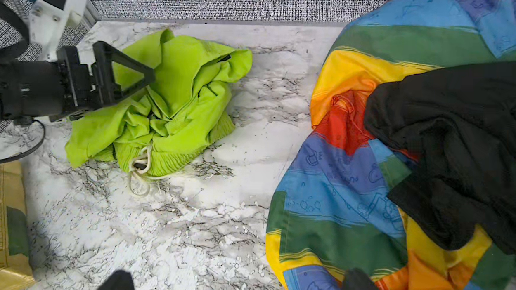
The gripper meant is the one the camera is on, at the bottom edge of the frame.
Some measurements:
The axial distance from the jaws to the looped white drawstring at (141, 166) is 29.9 centimeters.
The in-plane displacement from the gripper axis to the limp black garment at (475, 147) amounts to 22.0 centimeters right and 4.1 centimeters down.
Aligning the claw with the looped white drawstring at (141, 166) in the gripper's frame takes 14.7 centimeters left and 15.4 centimeters down.
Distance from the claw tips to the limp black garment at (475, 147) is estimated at 27.2 centimeters.
